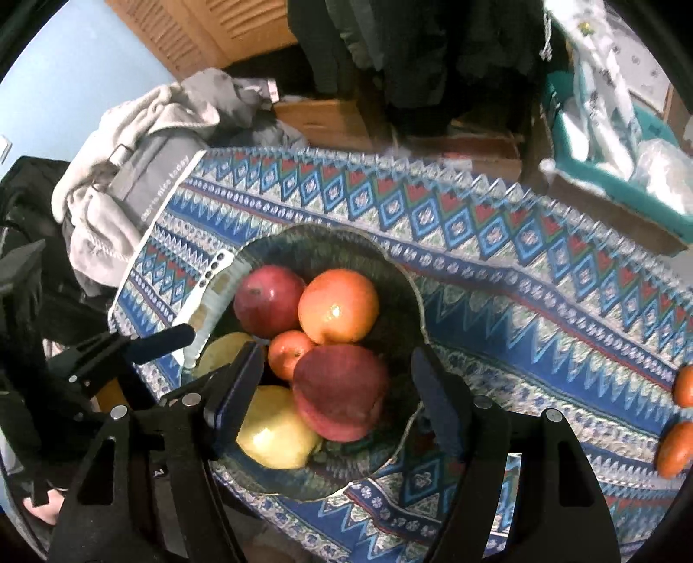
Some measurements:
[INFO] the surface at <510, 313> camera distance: 16.9 centimeters
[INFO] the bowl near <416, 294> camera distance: 17.7 centimeters
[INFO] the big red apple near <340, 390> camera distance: 15.6 centimeters
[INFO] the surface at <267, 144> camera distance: 73.0 centimeters
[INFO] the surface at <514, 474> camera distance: 13.1 centimeters
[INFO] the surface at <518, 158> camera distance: 43.3 centimeters
